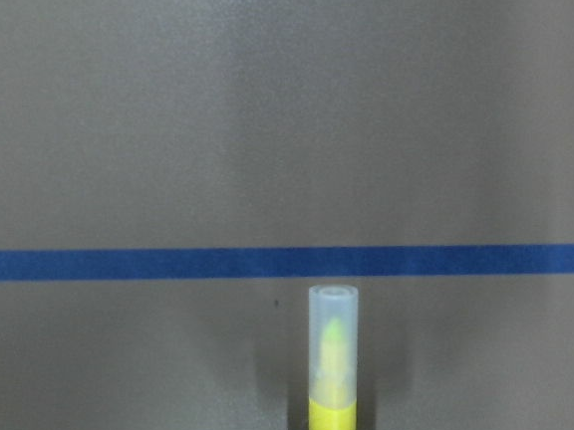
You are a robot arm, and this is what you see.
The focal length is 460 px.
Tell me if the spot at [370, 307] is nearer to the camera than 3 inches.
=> no
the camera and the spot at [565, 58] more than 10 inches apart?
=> no
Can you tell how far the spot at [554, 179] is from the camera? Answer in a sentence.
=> From where the picture was taken, the spot at [554, 179] is about 5.9 inches away.
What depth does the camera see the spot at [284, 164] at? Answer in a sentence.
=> The spot at [284, 164] has a depth from the camera of 5.8 inches.
